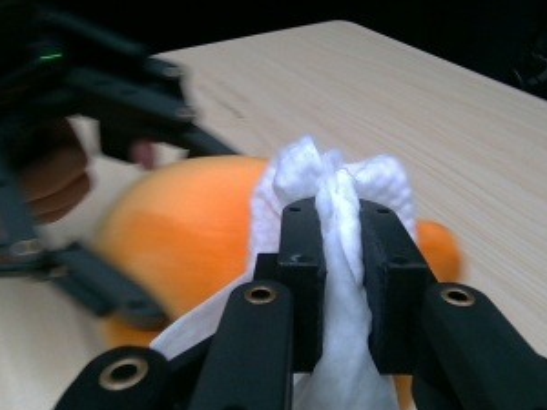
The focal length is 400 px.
* **depth of the spot at x=48, y=385:** 19.9 centimetres
* **depth of the toy @ x=185, y=226:** 11.9 centimetres
* **depth of the spot at x=17, y=126:** 15.4 centimetres
* **depth of the wipe @ x=341, y=223:** 9.4 centimetres
* **depth of the spot at x=267, y=71:** 49.7 centimetres
* **depth of the spot at x=77, y=168:** 19.1 centimetres
* **depth at the spot at x=378, y=336:** 7.5 centimetres
* **the spot at x=427, y=350 depth (from camera):** 6.6 centimetres
